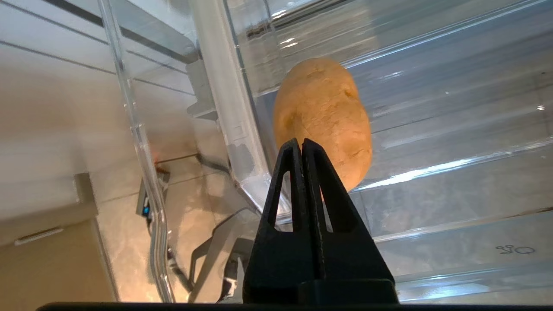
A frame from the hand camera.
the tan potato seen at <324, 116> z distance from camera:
0.15 m.
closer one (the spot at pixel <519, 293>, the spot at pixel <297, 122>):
The spot at pixel <297, 122>.
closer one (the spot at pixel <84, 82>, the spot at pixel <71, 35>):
The spot at pixel <71, 35>.
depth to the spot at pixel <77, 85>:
0.39 m.
